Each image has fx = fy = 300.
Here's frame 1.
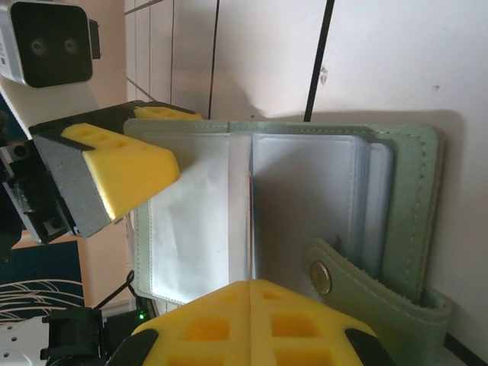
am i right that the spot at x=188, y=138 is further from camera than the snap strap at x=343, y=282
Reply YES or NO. YES
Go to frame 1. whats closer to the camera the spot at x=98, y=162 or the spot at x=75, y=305 spot at x=98, y=162
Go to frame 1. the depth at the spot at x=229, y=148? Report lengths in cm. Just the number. 12.0
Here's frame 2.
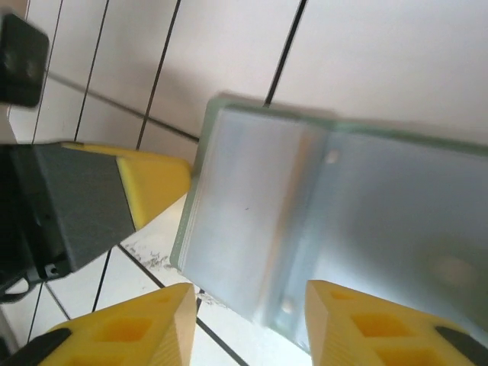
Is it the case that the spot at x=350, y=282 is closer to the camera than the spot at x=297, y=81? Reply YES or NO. YES
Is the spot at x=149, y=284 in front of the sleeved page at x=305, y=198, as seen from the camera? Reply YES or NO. NO
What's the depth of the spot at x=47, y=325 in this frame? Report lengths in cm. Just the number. 30.6
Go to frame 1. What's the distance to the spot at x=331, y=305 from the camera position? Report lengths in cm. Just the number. 8.8
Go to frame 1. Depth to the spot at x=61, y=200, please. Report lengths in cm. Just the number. 16.6
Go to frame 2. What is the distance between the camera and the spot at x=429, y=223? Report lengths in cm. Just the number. 11.3
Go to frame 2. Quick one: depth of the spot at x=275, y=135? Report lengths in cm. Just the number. 14.8
